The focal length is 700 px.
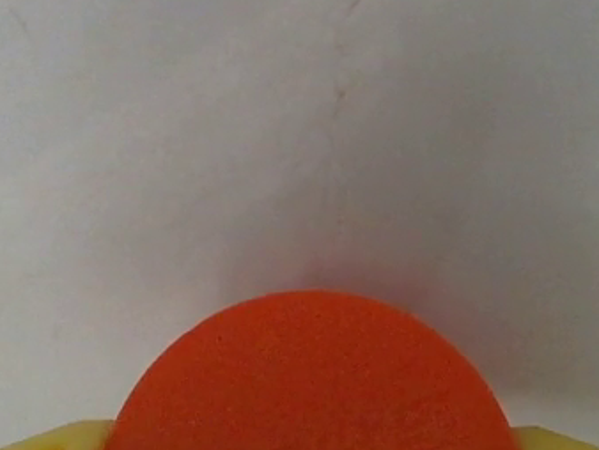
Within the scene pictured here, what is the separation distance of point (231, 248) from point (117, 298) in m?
0.023

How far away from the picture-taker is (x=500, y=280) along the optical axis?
0.328 feet

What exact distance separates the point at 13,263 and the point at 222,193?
0.042 m

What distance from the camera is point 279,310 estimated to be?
86 millimetres

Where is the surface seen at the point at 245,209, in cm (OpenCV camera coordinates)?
(-0.8, -0.2, 10.8)

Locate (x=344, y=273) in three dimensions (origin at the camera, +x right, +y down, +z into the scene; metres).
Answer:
(0.007, 0.007, 0.106)

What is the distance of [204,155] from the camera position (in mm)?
107

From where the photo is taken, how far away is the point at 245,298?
0.111 m

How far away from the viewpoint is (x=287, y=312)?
0.282 ft

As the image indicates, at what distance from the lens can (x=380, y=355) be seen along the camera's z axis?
0.274 ft

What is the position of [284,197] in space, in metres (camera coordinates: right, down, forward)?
(-0.002, -0.004, 0.106)

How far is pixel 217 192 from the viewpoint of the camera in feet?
0.355

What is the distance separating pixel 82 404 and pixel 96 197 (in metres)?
0.038

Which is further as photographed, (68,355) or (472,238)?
(68,355)

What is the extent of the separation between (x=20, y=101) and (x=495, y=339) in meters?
0.084

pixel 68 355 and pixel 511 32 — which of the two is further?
pixel 68 355

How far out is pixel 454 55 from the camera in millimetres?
95

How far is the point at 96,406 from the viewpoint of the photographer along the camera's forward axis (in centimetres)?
12.3

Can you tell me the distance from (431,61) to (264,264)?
40mm

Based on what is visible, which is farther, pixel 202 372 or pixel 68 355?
pixel 68 355

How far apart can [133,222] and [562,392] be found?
2.79 inches
